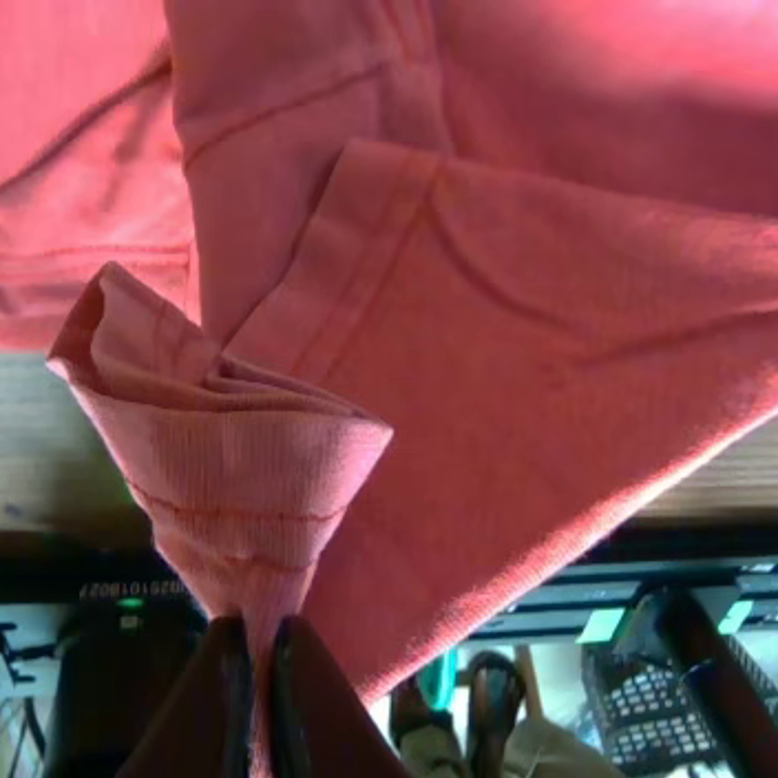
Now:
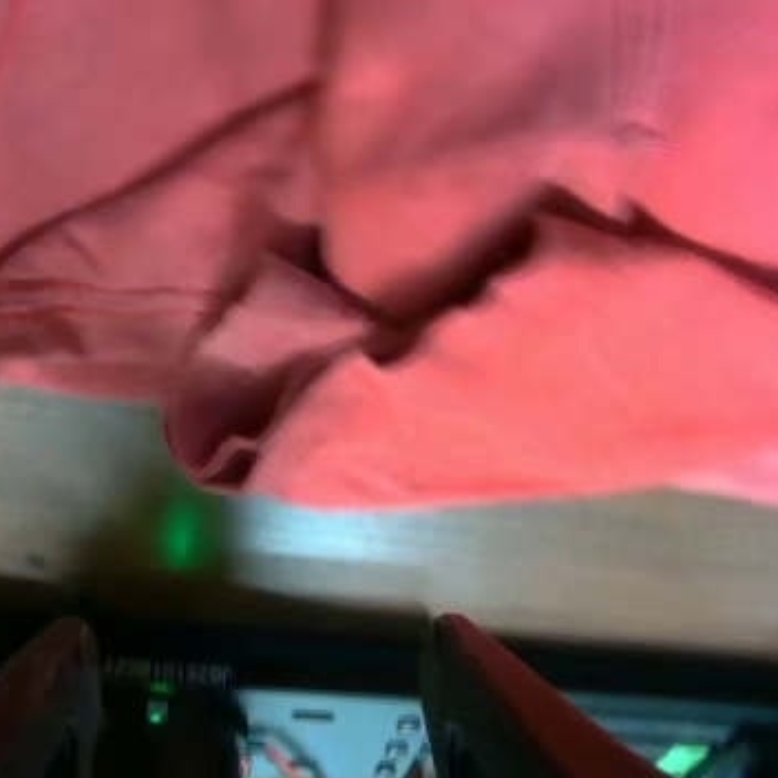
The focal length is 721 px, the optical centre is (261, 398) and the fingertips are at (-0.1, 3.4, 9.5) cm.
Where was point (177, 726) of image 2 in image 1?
[147, 632]
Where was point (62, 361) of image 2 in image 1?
out of view
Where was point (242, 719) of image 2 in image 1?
[201, 619]
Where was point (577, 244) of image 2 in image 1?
[376, 169]
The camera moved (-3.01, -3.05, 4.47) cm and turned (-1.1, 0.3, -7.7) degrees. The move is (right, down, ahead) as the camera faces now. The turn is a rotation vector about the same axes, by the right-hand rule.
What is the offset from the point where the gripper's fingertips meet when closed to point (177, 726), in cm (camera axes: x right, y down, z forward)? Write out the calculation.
In image 1: (147, 632)
Lens distortion: small
Without the rotation = (147, 632) rotated by (1.1, -0.3, 7.7) degrees = (115, 600)
Shift in y = 600 - 726 = -126 px
Pixels from centre = 600 - 398 = 202 px
Depth = (focal length × move down - pixels from centre × move ahead) / shift = (721 × (-3.05) - 202 × 4.47) / (-126) = (-2199.05 - 902.94) / (-126) = -3101.99 / (-126) = 24.6 cm
Right of the camera = (x - centre x) × depth / focal length = (177 - 261) × 24.6 / 721 = -2.9 cm
Down from the camera = (y - centre y) × depth / focal length = (726 - 398) × 24.6 / 721 = 11.2 cm
Offset = (right, down, depth) - fingertips = (-2.9, 11.2, 24.6) - (-0.1, 3.4, 9.5) = (-2.8, 7.8, 15.1) cm
Between the fingers? no
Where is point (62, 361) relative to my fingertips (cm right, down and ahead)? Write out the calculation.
In image 1: out of view, so can't triangulate
Depth by eye ≈ 17.3 cm
Right of the camera = (x - centre x) × depth / focal length = (62 - 261) × 17.3 / 721 = -4.8 cm
Down from the camera = (y - centre y) × depth / focal length = (361 - 398) × 17.3 / 721 = -0.9 cm
Offset = (right, down, depth) - fingertips = (-4.8, -0.9, 17.3) - (-0.1, 3.4, 9.5) = (-4.7, -4.3, 7.8) cm
Between the fingers? no
